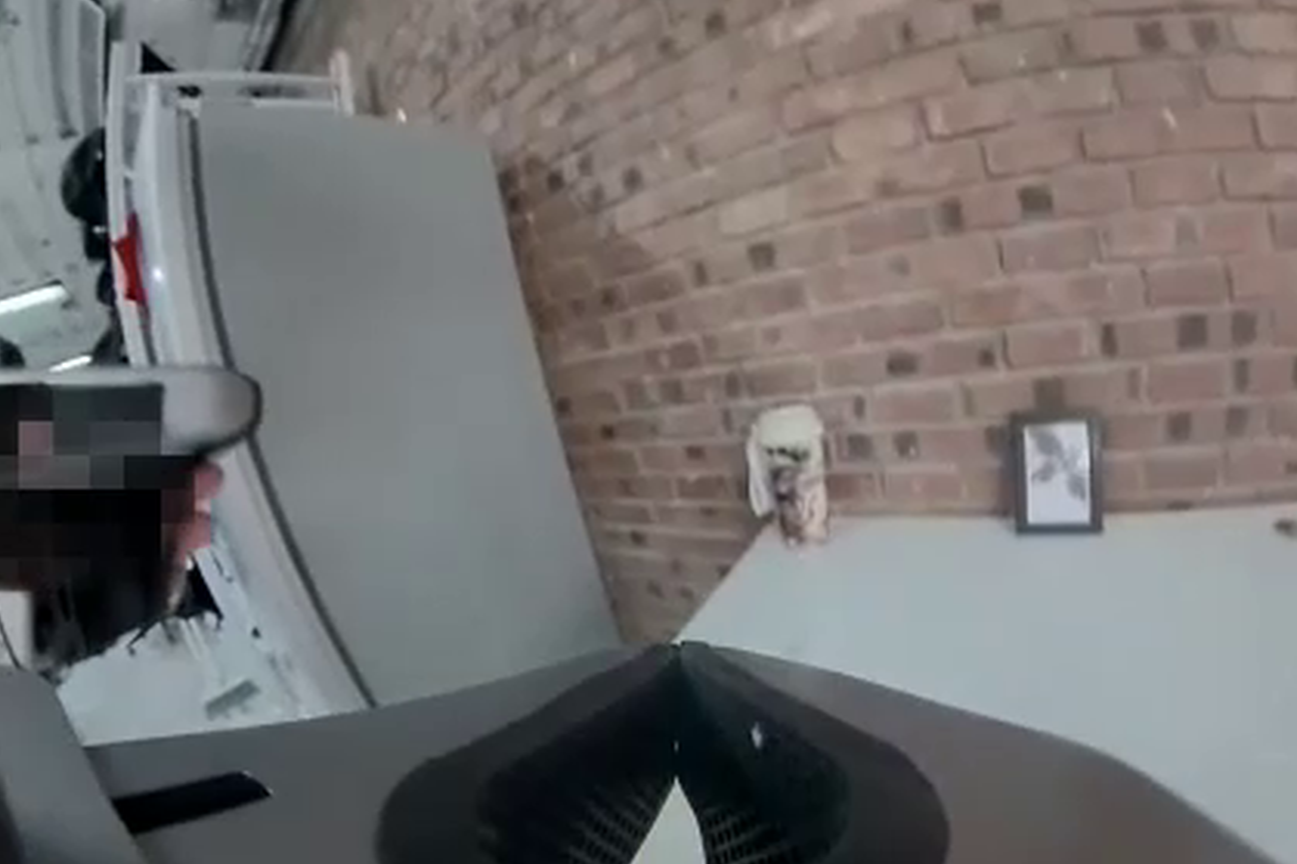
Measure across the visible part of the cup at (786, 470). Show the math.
Actual size ≈ 17.3 cm
Opposite edges: (783, 407), (790, 537)
Size in the image = sqrt((790 - 783)^2 + (537 - 407)^2) = 130 px
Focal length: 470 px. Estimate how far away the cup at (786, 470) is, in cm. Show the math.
Distance = focal length * actual size / size in the image = 470 * 17.3 / 130 = 62.5 cm
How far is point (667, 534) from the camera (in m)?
0.87
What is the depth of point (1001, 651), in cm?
34.8
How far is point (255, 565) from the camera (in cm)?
40.6
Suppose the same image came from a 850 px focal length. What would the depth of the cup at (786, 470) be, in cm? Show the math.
Distance = focal length * actual size / size in the image = 850 * 17.3 / 130 = 113.1 cm
